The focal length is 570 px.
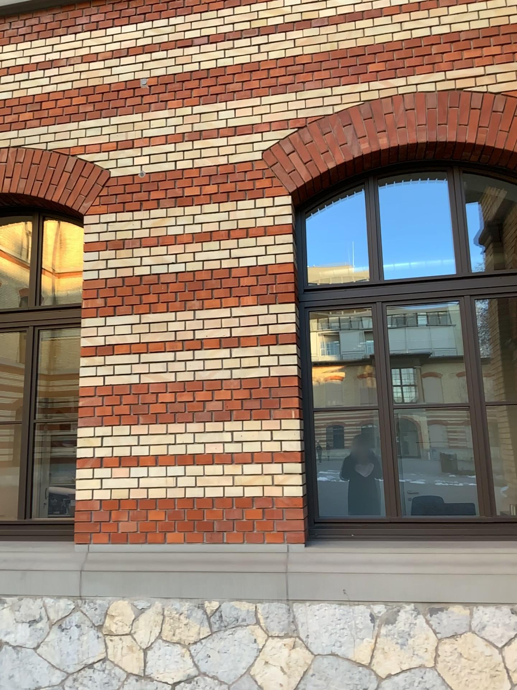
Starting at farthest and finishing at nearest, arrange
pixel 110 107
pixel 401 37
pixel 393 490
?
1. pixel 110 107
2. pixel 401 37
3. pixel 393 490

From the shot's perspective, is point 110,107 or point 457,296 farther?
point 110,107

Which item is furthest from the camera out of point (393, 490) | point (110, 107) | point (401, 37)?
point (110, 107)

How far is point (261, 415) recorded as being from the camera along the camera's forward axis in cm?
378

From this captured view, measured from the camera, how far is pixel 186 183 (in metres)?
4.19

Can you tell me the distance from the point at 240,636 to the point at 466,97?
378cm

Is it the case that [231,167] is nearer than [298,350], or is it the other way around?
[298,350]

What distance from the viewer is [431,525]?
362cm

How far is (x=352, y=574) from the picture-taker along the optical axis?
134 inches

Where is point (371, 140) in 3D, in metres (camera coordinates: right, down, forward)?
(0.79, -1.37, 3.97)

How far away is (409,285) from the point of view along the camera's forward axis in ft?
13.1

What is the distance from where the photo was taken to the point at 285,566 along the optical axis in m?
3.51

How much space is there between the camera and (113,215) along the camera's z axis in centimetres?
425

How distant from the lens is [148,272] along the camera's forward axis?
411 cm

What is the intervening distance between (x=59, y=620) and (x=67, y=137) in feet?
11.4

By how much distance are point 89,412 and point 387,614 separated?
2322mm

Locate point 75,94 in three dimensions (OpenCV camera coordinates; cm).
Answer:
(-144, -192, 451)

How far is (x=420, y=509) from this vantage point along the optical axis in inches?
148

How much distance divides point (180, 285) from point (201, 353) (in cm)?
51

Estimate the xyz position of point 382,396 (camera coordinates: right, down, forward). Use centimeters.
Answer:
(85, 40, 390)

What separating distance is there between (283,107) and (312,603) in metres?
3.34

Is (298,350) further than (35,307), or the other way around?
(35,307)

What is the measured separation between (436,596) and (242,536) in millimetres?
1201
